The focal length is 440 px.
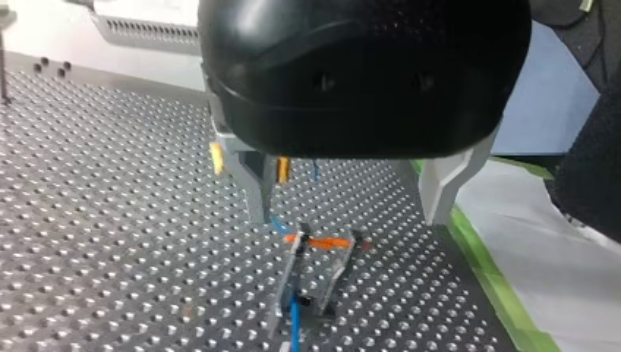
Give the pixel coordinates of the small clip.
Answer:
(336,273)

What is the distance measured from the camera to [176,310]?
1.145ft

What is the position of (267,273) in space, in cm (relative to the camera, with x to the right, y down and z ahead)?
(-4.4, 7.7, 40.7)

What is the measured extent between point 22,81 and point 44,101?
6.4 cm

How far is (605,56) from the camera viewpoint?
42.08 inches

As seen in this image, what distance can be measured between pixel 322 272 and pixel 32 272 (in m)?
0.24

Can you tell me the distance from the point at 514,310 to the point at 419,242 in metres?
0.12

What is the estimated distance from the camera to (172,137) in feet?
1.86

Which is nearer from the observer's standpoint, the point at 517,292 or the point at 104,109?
the point at 517,292

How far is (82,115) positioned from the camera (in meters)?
0.55

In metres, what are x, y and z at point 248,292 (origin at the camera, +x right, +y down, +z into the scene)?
(-0.058, 0.088, 0.382)

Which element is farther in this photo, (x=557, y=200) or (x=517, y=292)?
(x=557, y=200)

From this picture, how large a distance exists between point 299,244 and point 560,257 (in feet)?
1.75

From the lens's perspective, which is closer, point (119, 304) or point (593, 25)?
point (119, 304)

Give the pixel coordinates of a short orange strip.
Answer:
(322,241)

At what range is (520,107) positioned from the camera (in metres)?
1.01

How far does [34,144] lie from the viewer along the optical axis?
473 millimetres

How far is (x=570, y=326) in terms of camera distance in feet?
1.55

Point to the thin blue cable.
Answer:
(295, 326)

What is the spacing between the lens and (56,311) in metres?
0.32
